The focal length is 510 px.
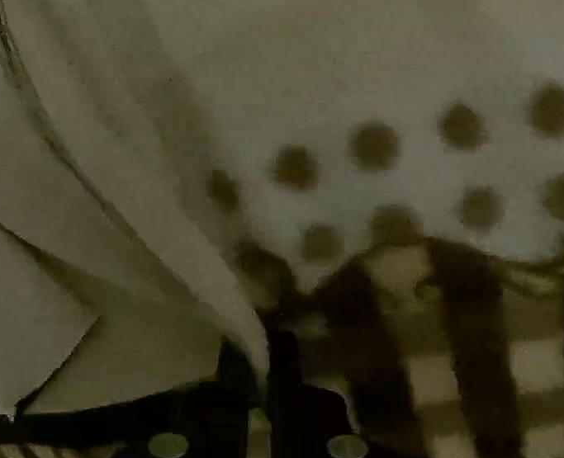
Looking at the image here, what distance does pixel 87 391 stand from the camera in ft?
0.41

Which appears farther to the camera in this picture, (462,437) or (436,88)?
(462,437)

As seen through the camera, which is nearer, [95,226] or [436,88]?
[436,88]

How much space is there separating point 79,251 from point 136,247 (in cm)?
1.3

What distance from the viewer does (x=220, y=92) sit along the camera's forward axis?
8.9cm

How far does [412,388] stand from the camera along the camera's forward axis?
0.10m

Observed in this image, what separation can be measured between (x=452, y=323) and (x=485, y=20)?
5.8 cm

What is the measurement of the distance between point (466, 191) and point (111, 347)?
8.9 cm

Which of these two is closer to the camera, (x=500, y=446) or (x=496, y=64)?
(x=496, y=64)

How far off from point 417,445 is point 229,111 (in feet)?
0.28

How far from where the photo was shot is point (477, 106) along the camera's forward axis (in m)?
0.08

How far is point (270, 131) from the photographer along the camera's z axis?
0.09 metres

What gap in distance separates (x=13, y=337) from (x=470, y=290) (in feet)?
0.37

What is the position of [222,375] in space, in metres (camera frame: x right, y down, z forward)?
(-0.013, 0.033, 0.110)

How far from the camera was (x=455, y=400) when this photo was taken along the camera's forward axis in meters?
0.10

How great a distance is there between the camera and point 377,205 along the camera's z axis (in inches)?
3.60

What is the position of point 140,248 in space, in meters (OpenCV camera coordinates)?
(-0.030, 0.004, 0.105)

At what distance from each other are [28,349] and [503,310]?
116 mm

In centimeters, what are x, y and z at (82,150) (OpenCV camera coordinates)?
(-4.1, -1.6, 9.8)

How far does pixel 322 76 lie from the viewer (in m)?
0.08

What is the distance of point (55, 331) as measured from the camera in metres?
0.12
